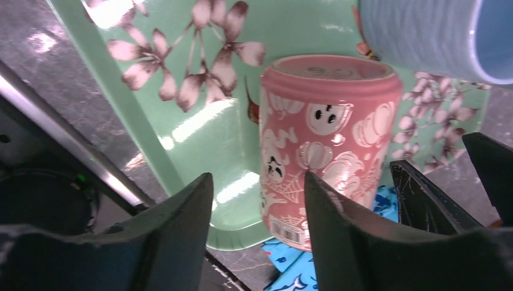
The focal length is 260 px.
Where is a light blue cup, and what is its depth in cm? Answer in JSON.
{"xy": [446, 37], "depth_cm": 13.7}
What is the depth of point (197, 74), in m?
0.185
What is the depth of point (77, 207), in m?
0.182
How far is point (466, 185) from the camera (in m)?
0.344
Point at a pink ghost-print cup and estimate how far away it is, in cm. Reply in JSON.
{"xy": [330, 96], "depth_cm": 12.7}
